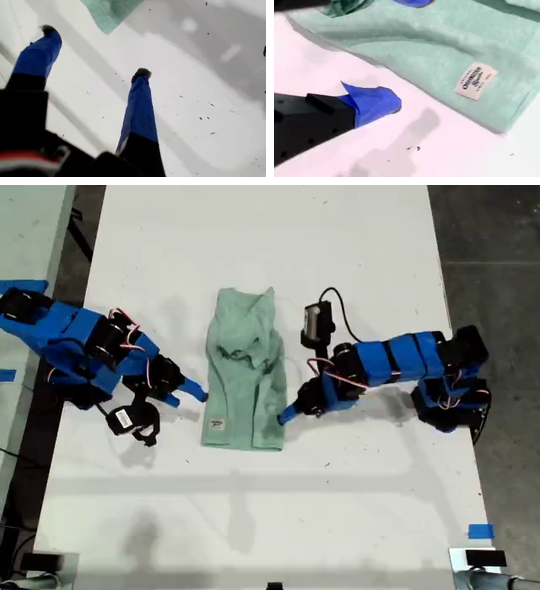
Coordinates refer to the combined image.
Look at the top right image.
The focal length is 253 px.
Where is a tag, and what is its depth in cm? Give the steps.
Position in the image: (474, 81)
Edges: (464, 73), (484, 87)
Size in the image = √((484 − 464)² + (87 − 73)²) = 24 px
Physical size ≈ 1.8 cm
Distance = focal length × physical size ÷ size in the image = 253 × 1.8 ÷ 24 = 19.0 cm
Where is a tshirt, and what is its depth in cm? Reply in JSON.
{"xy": [457, 36], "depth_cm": 18.7}
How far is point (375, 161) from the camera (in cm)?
18.3
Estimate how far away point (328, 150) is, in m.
0.195
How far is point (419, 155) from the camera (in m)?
0.176
